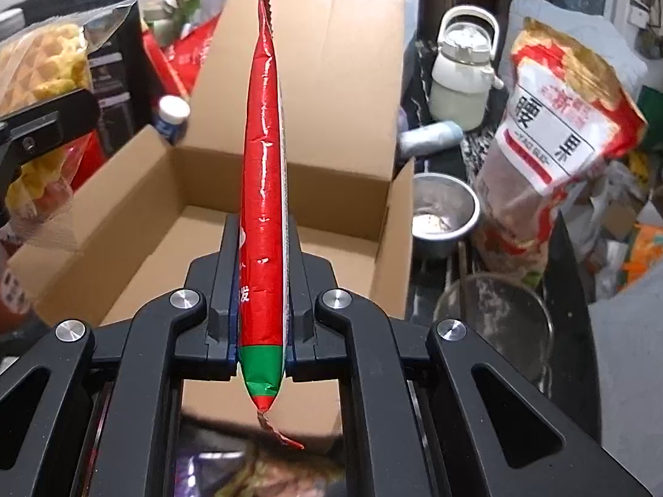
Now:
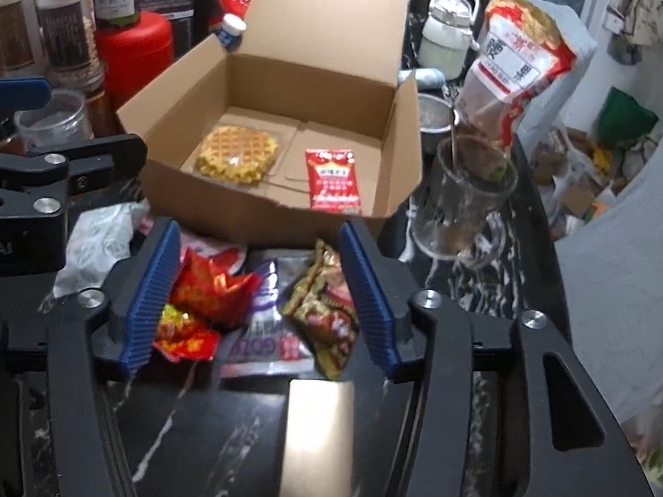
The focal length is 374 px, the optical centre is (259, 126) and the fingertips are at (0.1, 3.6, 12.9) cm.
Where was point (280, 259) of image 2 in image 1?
[204, 456]
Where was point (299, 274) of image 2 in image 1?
[228, 475]
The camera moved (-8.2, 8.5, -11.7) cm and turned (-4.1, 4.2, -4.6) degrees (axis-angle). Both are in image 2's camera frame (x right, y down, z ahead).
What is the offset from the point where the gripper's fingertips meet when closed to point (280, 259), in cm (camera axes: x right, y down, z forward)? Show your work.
Match in image 1: (204, 456)
Lens distortion: too large to triangulate
Depth ≈ 29.7 cm
Right of the camera ≈ 1.7 cm
Down from the camera ≈ 11.1 cm
Offset = (right, down, depth) - fingertips = (1.7, 11.1, 29.7) - (0.1, 3.6, 12.9) = (1.6, 7.5, 16.8) cm
Would closing now pinch that exact spot? no
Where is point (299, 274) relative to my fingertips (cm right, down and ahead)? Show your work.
Match in image 1: (228, 475)
Lens distortion: too large to triangulate
Depth ≈ 28.6 cm
Right of the camera ≈ 3.3 cm
Down from the camera ≈ 12.0 cm
Offset = (right, down, depth) - fingertips = (3.3, 12.0, 28.6) - (0.1, 3.6, 12.9) = (3.2, 8.4, 15.7) cm
Would closing now pinch that exact spot? no
